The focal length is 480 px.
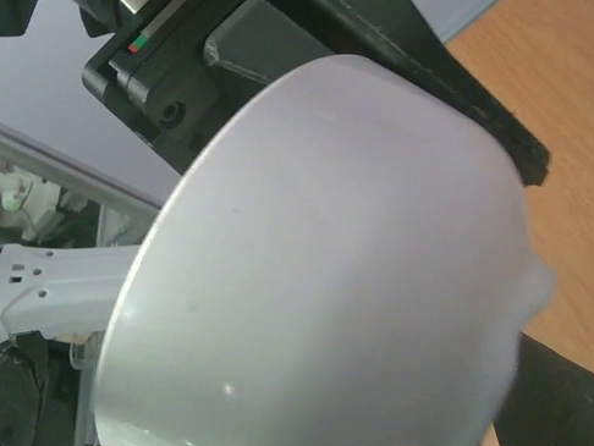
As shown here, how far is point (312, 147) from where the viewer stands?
0.08m

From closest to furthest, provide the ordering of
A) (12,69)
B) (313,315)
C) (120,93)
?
(313,315) → (120,93) → (12,69)

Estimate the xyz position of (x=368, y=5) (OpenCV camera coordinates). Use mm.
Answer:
(17, -52, 113)

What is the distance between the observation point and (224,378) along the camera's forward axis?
71 mm

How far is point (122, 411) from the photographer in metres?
0.08

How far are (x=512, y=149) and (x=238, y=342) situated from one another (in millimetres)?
77

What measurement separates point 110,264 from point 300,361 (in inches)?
11.77

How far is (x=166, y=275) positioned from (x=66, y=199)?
4.269 ft

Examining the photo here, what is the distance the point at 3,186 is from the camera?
1.24m

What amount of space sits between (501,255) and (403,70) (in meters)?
0.05

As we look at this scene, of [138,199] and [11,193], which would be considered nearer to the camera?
[138,199]

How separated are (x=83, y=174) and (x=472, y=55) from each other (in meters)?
0.52

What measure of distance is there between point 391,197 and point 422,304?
17 mm

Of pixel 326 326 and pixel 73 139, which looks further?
pixel 73 139

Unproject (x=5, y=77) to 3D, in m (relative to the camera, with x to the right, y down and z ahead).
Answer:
(-0.345, -0.172, 0.532)

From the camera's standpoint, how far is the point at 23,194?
125.9 centimetres

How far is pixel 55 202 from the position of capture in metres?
1.24

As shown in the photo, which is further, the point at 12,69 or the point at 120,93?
the point at 12,69

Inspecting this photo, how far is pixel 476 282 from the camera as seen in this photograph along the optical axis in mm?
81

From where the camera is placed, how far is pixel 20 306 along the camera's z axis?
1.017 ft

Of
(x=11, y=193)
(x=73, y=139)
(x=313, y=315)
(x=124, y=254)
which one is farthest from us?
(x=11, y=193)

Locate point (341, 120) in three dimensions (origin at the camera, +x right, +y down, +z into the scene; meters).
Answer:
(0.008, -0.018, 0.085)

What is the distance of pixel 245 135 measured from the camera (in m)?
0.08
